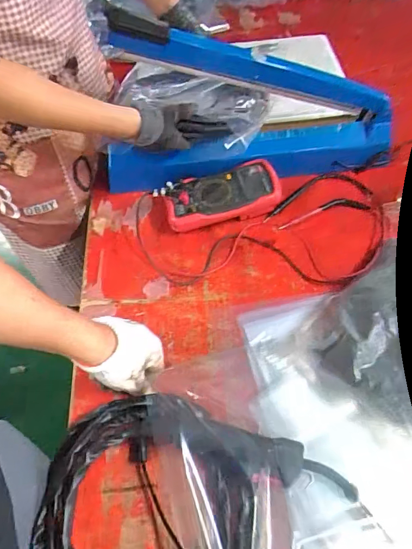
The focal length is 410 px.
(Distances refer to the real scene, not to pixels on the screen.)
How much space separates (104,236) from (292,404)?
420 mm

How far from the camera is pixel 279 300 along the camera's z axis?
645 millimetres

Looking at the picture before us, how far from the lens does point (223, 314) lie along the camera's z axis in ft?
2.081

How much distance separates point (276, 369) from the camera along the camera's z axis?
1.892 ft

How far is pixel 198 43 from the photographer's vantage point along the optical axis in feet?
1.938

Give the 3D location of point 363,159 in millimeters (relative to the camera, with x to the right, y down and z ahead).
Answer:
(291, -213, 761)

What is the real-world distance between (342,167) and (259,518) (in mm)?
600

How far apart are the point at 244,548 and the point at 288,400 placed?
17.9 cm

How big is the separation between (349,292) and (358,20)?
87.8cm

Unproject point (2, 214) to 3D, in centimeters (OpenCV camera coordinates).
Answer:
(-36.3, -10.7, 73.5)

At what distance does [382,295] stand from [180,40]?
1.514ft

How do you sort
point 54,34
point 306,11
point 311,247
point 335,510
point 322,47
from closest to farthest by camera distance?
point 335,510 → point 54,34 → point 311,247 → point 322,47 → point 306,11

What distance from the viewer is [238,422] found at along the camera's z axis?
0.536m

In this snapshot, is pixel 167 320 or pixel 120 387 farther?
pixel 167 320

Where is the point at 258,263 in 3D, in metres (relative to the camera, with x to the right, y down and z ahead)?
(0.088, -0.019, 0.686)

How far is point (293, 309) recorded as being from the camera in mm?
632

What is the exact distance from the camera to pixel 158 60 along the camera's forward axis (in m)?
0.607

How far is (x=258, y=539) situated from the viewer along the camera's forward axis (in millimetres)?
445

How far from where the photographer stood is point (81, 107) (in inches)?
21.61

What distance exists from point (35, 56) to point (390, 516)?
767 millimetres

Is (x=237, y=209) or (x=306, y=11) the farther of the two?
(x=306, y=11)

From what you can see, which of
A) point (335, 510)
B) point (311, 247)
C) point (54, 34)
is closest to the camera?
point (335, 510)

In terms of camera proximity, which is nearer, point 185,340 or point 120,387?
point 120,387
